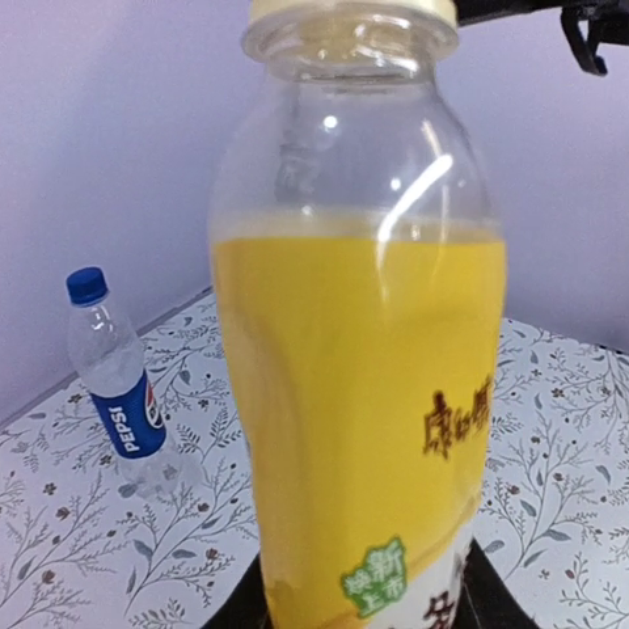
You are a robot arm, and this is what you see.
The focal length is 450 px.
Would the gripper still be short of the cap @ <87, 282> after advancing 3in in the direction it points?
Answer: yes
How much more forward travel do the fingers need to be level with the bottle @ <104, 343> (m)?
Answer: Roughly 0.193m.
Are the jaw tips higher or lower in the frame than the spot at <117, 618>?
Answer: The jaw tips are higher in the frame.
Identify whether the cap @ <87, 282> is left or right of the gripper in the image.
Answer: Hmm, left.
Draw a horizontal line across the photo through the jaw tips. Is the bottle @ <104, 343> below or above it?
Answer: The bottle @ <104, 343> appears above the jaw tips in the photo.
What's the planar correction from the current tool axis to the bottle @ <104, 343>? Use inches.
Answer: Go 7.9in left and 2.5in down.
